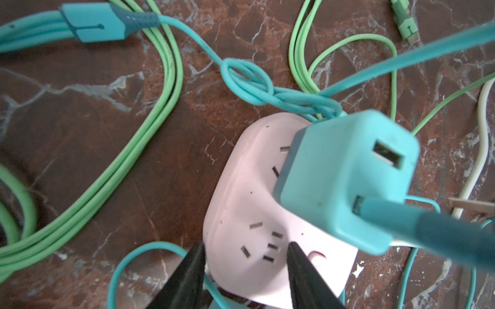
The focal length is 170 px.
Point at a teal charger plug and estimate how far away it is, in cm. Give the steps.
Location: (353, 156)
Endpoints: (326, 231), (375, 110)
Size in the image = √((375 - 326)² + (231 - 110)²) = 131 px
Real size ≈ 3.9 cm
Depth = focal length × real size / size in the image = 170 × 3.9 / 131 = 5.1 cm
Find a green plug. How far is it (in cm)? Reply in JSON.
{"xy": [406, 24], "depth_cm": 16.0}
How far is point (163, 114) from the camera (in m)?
0.100
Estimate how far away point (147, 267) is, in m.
0.104
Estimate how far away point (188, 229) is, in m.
0.111
